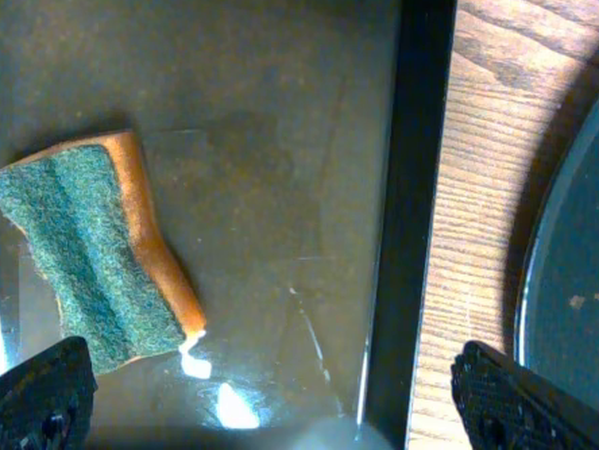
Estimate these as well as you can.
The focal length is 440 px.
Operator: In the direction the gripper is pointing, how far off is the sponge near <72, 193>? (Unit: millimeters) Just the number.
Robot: 80
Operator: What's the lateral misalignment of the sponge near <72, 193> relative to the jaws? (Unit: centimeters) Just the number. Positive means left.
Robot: 7.6
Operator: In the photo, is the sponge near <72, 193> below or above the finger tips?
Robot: above
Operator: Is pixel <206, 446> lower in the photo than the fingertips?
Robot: yes
